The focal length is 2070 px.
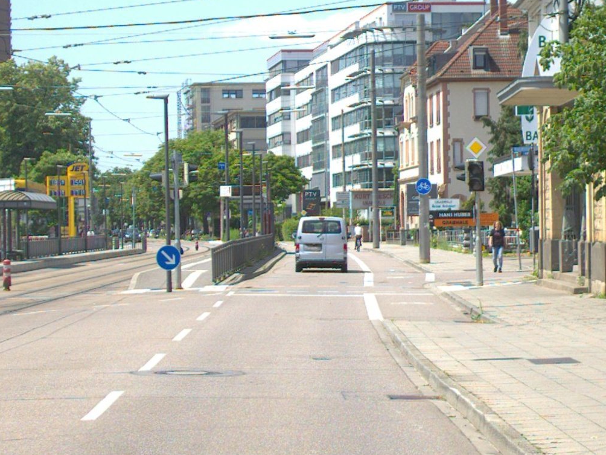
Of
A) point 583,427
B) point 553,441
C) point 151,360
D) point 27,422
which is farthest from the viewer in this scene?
point 151,360

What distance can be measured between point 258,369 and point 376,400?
4106mm

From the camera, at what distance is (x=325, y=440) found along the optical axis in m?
15.3

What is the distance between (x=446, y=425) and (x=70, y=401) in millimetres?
3790

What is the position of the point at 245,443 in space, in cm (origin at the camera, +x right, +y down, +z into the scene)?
(-41, 156, 1500)

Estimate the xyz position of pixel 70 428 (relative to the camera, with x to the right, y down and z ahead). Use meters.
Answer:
(-1.80, 1.55, 16.09)

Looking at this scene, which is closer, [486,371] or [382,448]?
[382,448]

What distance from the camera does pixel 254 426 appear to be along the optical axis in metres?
16.3

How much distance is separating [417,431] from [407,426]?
0.33 metres

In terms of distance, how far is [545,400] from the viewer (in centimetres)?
1765

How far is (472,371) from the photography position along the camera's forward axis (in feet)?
70.4

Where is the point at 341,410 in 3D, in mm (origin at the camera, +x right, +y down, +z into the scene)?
(335, 1593, 18122)

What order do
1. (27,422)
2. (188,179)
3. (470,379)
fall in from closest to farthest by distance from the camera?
1. (27,422)
2. (470,379)
3. (188,179)

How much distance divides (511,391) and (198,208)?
3288 centimetres

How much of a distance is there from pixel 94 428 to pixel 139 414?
4.16 feet

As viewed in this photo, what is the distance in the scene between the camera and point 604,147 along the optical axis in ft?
109

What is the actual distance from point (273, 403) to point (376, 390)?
1983mm

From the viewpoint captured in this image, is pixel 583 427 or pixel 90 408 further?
pixel 90 408

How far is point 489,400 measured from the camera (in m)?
17.8

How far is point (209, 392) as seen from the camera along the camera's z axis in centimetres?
1959

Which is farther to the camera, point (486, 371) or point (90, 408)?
point (486, 371)

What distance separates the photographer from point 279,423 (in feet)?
54.9

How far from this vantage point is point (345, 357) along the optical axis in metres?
25.5
